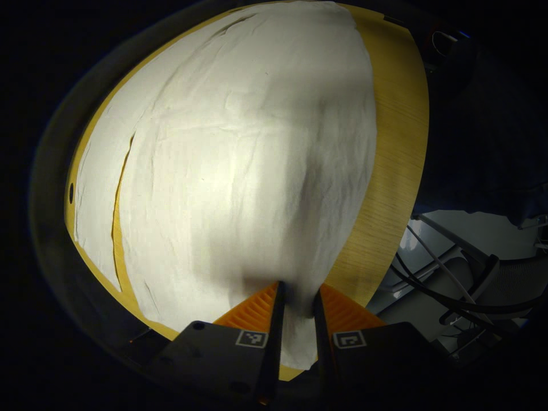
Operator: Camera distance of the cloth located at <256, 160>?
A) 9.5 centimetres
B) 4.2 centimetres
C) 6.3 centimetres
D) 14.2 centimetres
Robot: D)
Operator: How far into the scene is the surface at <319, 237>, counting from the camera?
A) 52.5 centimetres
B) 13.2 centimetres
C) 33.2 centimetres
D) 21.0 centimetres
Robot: B)
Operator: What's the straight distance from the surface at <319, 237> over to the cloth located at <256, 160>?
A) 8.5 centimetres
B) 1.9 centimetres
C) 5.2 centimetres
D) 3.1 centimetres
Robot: A)
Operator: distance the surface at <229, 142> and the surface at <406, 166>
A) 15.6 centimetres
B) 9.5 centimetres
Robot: A)
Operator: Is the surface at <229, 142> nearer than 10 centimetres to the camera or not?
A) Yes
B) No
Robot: B)
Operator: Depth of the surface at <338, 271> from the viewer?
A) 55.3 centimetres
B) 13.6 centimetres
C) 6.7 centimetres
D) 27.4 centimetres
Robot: B)
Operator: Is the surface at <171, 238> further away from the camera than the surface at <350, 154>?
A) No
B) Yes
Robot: B)
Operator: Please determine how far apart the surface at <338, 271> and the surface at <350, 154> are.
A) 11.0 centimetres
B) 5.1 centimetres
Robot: A)
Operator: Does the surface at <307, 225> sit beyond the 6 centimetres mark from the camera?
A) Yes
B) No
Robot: A)
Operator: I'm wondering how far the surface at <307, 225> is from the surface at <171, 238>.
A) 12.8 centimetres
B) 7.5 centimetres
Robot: A)
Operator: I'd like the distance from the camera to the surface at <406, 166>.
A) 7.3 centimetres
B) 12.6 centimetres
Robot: B)
